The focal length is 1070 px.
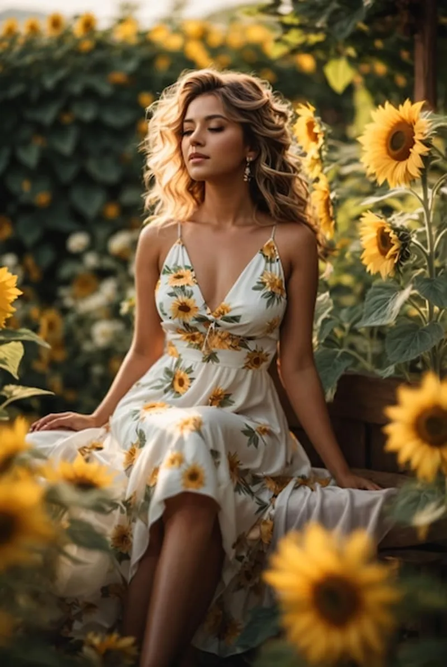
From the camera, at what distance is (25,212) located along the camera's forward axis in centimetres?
496

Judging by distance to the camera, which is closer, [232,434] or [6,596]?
[6,596]

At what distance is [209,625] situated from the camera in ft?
7.66

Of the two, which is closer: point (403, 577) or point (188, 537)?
point (403, 577)

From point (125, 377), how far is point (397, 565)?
0.89m

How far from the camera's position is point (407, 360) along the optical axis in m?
2.51

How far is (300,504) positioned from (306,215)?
2.66ft

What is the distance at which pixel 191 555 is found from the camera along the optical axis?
2102 millimetres

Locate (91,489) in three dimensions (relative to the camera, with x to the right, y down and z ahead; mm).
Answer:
(-218, 257, 1767)

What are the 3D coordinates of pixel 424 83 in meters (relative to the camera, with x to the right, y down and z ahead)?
(0.59, -0.74, 3.16)

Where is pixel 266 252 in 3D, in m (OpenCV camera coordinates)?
(0.11, -0.20, 2.64)

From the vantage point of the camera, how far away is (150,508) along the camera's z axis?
84.2 inches

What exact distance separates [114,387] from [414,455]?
1246mm

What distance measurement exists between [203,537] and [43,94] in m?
3.22

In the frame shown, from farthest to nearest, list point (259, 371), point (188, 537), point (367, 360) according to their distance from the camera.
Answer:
point (367, 360) → point (259, 371) → point (188, 537)

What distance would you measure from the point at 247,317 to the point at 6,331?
22.4 inches

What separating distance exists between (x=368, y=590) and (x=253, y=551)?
968 mm

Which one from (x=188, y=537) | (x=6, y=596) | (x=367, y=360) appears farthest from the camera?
(x=367, y=360)

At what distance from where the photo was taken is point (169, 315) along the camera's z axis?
2641 millimetres

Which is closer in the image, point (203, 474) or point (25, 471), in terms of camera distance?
point (25, 471)

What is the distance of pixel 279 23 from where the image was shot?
11.3 ft

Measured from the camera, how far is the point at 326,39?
3.44 m

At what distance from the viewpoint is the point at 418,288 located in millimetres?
2383
